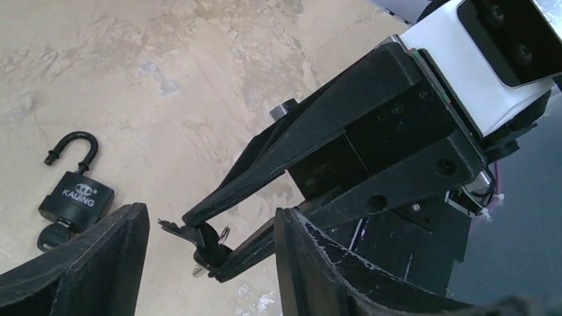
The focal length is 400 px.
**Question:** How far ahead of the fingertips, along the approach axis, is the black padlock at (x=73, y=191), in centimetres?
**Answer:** 14.5

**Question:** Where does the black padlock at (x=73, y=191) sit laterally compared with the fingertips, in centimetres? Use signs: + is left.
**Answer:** 14.3

